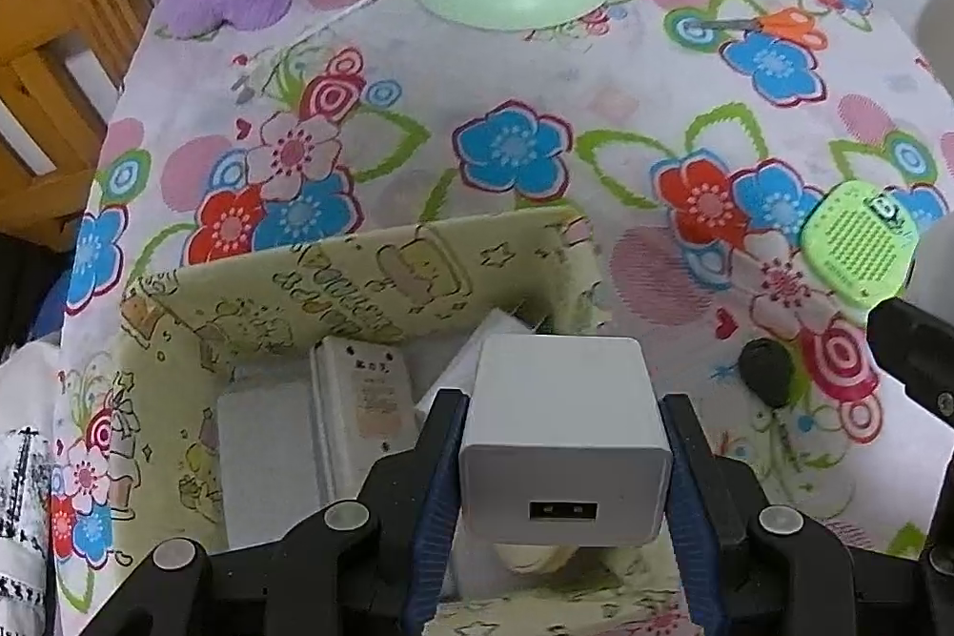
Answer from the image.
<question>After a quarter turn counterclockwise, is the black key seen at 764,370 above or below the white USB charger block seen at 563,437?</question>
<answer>above</answer>
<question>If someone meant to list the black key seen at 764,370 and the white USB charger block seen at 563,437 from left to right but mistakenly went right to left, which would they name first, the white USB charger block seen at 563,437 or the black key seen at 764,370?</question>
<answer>the black key</answer>
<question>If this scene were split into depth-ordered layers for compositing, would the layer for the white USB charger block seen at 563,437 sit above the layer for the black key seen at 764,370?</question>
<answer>yes</answer>
